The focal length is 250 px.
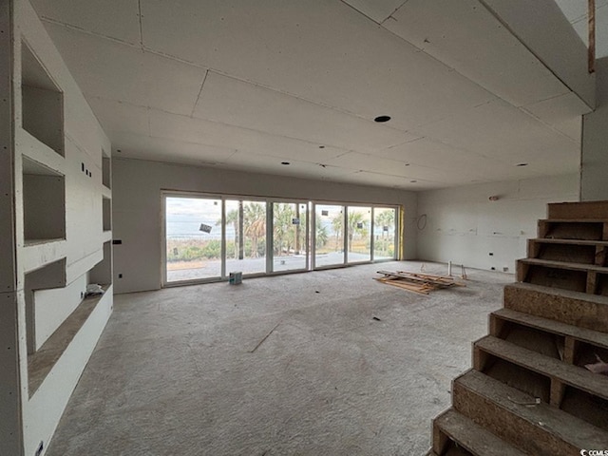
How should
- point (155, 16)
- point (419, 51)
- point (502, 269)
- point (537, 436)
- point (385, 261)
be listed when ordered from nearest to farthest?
1. point (537, 436)
2. point (155, 16)
3. point (419, 51)
4. point (502, 269)
5. point (385, 261)

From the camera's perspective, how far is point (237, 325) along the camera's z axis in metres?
3.38

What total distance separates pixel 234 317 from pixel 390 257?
6919 millimetres

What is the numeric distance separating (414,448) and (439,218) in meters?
8.48

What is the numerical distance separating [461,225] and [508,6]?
7.80 metres

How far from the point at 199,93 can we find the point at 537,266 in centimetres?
335

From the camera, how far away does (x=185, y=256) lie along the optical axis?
5.59m

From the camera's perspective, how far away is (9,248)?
1.24 m

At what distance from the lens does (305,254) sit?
7211 mm

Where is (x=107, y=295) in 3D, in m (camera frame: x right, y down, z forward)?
(-2.74, 0.95, 3.54)

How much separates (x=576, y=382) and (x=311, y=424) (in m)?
1.52

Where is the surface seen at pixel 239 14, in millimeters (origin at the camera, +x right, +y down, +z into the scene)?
(-372, -1236, 1467)

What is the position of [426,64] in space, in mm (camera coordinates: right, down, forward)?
(907, -1218, 1881)

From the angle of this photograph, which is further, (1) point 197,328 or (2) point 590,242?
(1) point 197,328

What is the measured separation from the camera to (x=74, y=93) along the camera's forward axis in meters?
2.17

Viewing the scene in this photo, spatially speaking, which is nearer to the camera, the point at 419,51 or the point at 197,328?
the point at 419,51

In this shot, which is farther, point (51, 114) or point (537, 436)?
point (51, 114)

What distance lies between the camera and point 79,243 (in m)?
2.26

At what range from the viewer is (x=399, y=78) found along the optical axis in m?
2.08

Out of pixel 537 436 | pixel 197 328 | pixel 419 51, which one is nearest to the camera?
pixel 537 436

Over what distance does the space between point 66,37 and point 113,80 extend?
0.50 metres

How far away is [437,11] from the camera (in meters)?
1.40

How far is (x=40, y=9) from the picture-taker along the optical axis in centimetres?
144
